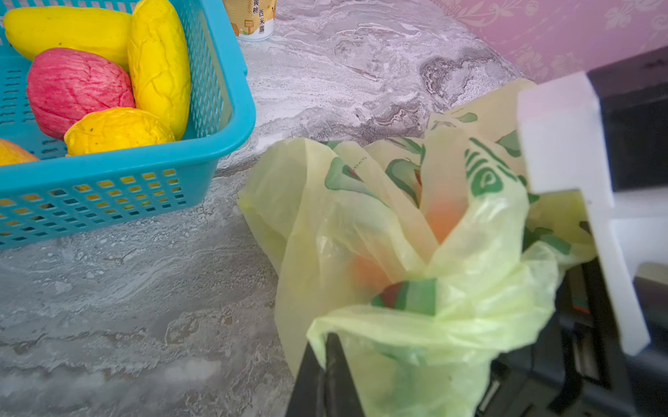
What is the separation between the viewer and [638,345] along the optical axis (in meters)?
0.104

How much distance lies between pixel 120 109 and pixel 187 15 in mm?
117

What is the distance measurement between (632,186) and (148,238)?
0.266 m

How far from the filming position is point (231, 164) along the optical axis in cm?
26.5

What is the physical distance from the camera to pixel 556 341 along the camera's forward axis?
10.8cm

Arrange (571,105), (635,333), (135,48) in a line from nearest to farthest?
(571,105) < (635,333) < (135,48)

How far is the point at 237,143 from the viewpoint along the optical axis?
0.499 ft

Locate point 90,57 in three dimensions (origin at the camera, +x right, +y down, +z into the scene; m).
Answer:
(-0.187, -0.109, 0.202)

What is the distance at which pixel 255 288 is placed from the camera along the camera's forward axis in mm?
220

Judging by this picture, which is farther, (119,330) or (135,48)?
(135,48)

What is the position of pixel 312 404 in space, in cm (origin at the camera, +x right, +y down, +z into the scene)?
(-0.5, 4.2, 6.8)

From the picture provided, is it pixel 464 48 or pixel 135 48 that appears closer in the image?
pixel 135 48

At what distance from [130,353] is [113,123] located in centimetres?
14.0

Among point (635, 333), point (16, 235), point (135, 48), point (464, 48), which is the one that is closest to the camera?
point (635, 333)

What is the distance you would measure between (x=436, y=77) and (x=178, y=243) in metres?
0.417

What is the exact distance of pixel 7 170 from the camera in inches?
4.69

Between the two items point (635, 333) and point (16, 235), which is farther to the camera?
point (16, 235)

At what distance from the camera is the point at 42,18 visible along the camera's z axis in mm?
218

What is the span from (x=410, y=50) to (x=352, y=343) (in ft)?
1.562

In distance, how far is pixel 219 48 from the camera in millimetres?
182

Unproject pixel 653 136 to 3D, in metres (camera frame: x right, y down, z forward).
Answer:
(0.081, -0.017, 0.072)

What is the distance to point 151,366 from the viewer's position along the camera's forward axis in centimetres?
18.2

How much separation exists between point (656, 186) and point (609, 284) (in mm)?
34
